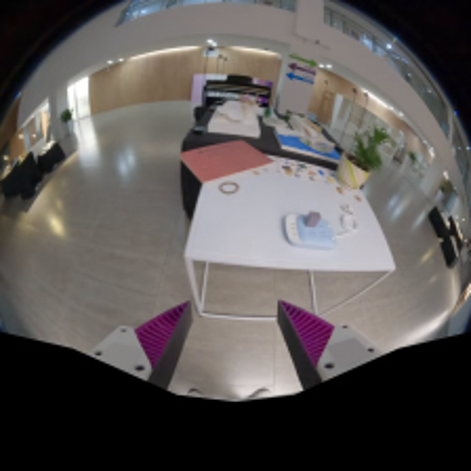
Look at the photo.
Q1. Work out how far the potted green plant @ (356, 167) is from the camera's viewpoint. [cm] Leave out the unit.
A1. 68.1

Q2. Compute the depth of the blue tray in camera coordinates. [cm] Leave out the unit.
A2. 103.2

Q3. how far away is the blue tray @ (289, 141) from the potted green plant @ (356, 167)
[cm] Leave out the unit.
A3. 50.0

